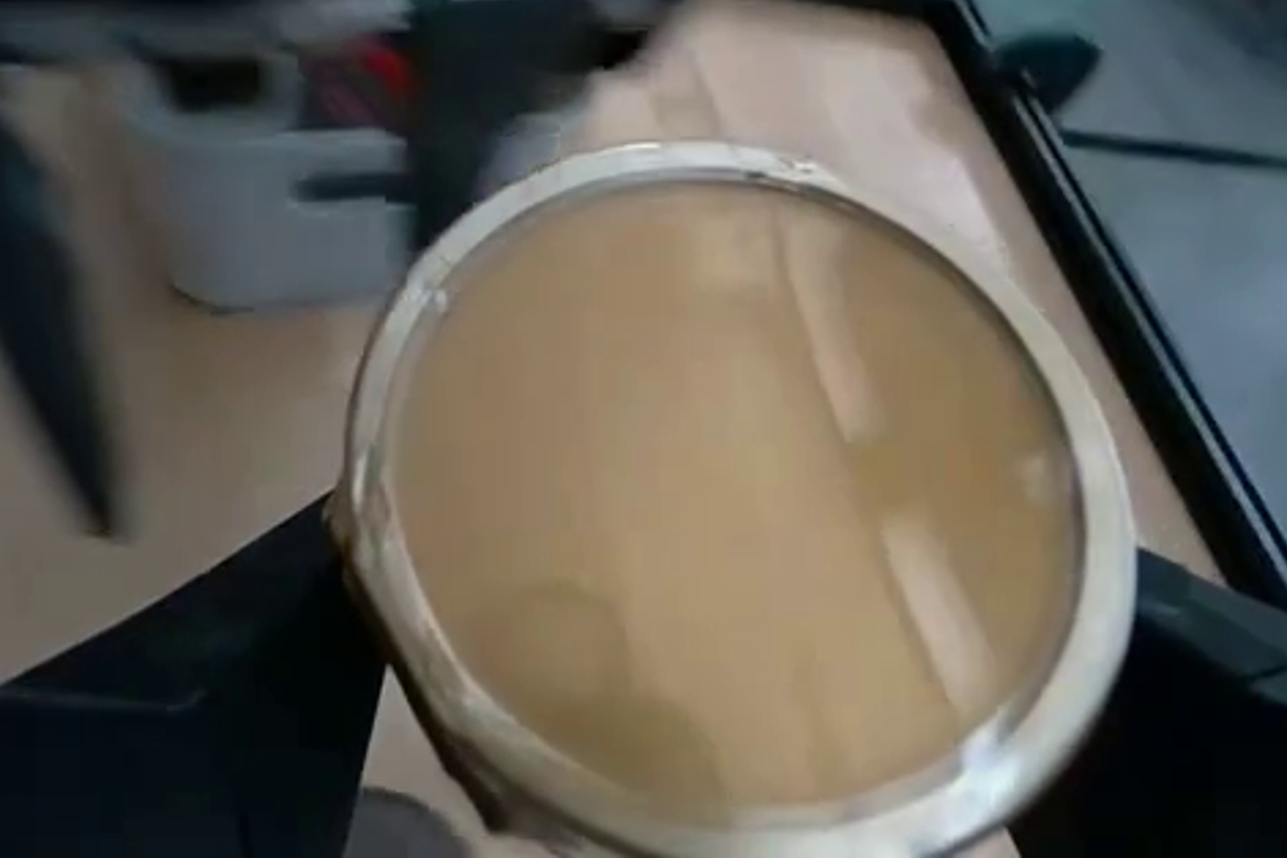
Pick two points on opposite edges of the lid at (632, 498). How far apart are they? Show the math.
Actual span ≈ 5.9 cm
Endpoints: (356, 498), (1121, 498)
Span in pixels = 1121 - 356 = 765 px
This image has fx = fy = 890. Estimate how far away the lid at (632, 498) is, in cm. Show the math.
Depth = focal length × actual span / span in pixels = 890 × 5.9 / 765 = 6.9 cm
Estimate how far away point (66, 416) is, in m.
0.13
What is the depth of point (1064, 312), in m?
0.41
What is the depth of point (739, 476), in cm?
6.8
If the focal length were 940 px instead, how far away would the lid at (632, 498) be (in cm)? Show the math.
Depth = focal length × actual span / span in pixels = 940 × 5.9 / 765 = 7.2 cm
